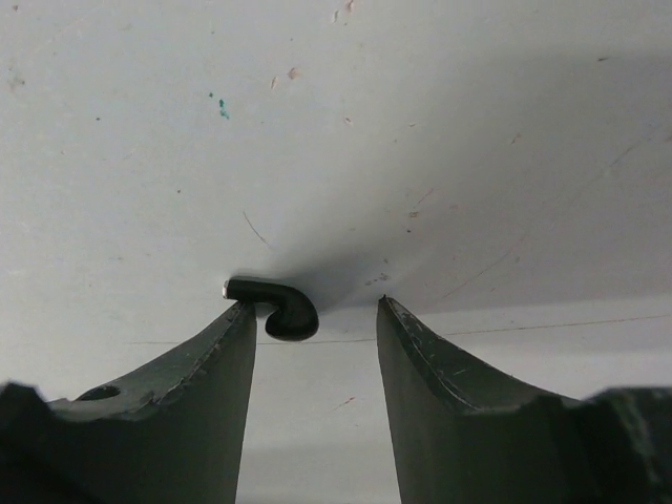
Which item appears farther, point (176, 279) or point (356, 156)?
point (176, 279)

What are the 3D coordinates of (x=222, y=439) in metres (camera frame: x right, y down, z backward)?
(-0.025, 0.040, -0.096)

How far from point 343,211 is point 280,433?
0.416ft

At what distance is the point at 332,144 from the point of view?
4.37 inches

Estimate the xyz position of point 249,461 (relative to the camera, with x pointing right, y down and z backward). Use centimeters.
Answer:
(-4.4, 10.5, -22.4)

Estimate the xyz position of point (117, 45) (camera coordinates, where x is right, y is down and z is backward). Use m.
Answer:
(-0.047, -0.044, -0.094)

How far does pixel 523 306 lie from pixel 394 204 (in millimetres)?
62

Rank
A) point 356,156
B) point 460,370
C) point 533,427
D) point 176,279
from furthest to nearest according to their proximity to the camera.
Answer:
point 176,279 > point 356,156 > point 460,370 > point 533,427

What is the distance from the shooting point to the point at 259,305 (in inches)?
5.81

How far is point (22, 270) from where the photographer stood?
0.136 metres

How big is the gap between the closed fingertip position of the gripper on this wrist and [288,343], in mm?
23

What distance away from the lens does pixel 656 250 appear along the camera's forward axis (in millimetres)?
136

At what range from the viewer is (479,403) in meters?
0.066

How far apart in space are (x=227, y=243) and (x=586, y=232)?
103 mm

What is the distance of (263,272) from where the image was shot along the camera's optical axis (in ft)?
0.455

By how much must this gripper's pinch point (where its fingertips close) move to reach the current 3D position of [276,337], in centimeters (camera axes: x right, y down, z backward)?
(-1.4, 1.2, -0.7)

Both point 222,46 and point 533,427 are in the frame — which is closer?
point 533,427

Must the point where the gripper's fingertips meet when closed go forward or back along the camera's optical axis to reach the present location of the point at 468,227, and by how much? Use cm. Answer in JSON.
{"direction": "back", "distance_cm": 2.0}

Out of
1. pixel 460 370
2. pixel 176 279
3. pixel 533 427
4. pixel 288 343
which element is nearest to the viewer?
pixel 533 427

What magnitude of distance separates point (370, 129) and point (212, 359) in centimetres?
6.3

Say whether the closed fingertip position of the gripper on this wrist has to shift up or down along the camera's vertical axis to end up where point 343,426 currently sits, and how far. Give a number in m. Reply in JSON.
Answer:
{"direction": "down", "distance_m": 0.061}

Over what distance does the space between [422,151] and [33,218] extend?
0.108 metres

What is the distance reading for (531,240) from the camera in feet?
0.435

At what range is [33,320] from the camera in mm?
151

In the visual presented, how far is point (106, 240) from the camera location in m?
0.129

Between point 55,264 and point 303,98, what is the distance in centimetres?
9.3

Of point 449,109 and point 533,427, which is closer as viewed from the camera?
point 533,427
